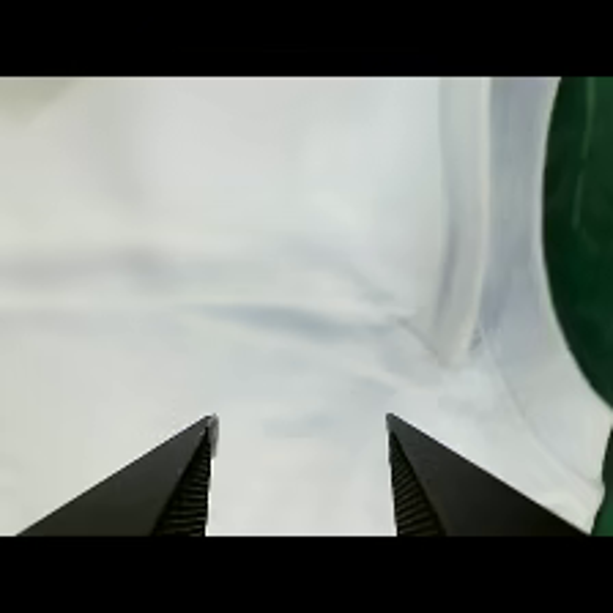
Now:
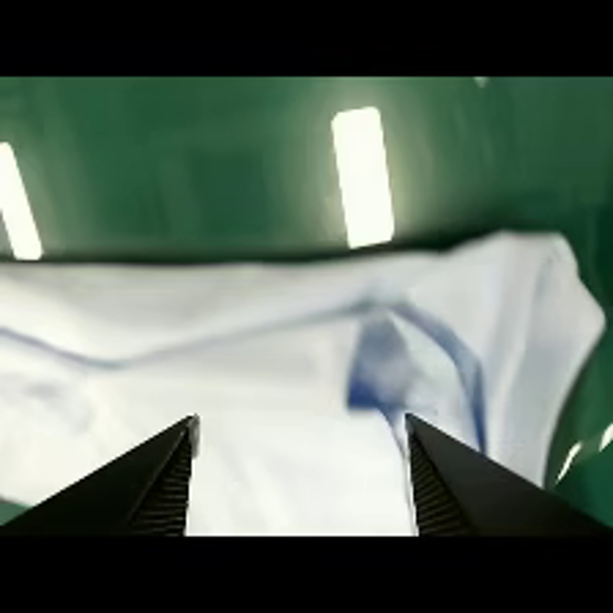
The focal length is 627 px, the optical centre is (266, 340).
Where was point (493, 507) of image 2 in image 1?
on the gripper
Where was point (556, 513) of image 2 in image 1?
on the gripper
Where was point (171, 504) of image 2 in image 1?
on the gripper
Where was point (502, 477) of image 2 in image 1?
on the gripper
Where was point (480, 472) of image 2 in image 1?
on the gripper
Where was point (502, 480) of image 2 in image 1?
on the gripper
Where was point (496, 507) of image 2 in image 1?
on the gripper
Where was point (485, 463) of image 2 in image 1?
on the gripper
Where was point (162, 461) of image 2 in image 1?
on the gripper
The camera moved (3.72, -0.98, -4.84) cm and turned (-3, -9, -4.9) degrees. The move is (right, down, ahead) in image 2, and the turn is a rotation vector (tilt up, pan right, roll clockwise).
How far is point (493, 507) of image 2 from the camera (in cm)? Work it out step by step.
Same point in image 1: it moves with the camera, so can't triangulate
Depth by eye ≈ 12.3 cm
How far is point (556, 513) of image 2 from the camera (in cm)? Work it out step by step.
Same point in image 1: it moves with the camera, so can't triangulate
Depth by eye ≈ 11.6 cm
